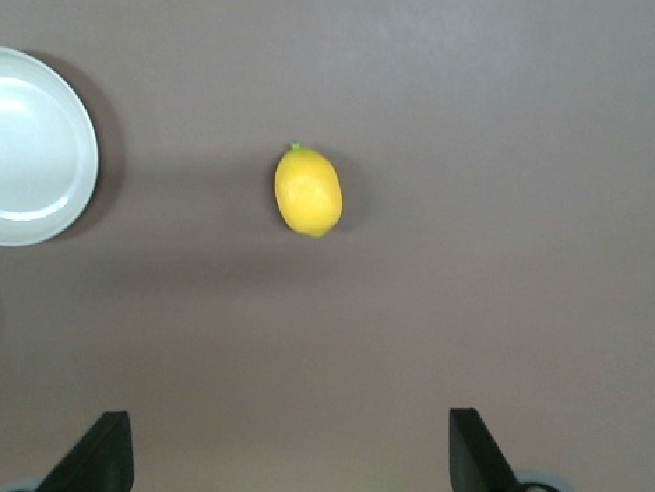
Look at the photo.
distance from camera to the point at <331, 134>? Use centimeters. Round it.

about 54 cm

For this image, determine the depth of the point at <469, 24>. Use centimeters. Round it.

about 51 cm

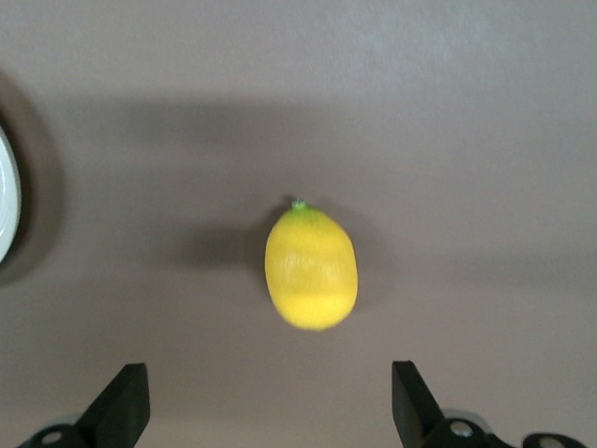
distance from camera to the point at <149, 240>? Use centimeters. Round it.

about 32 cm

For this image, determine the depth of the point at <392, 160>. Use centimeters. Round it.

about 29 cm

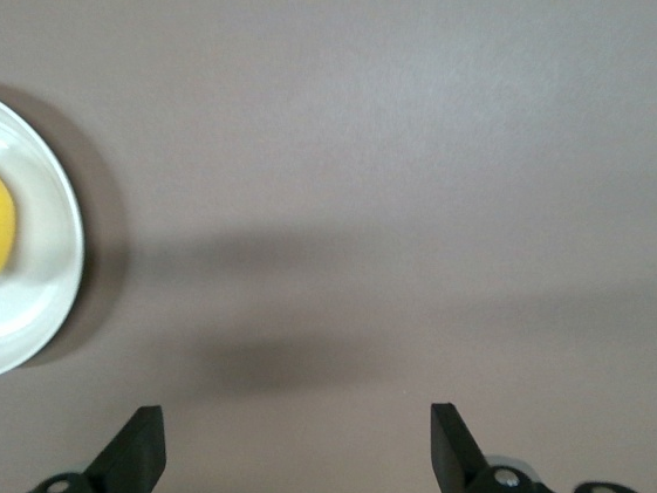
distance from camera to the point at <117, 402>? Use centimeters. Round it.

about 32 cm

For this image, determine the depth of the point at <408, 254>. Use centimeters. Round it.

about 30 cm

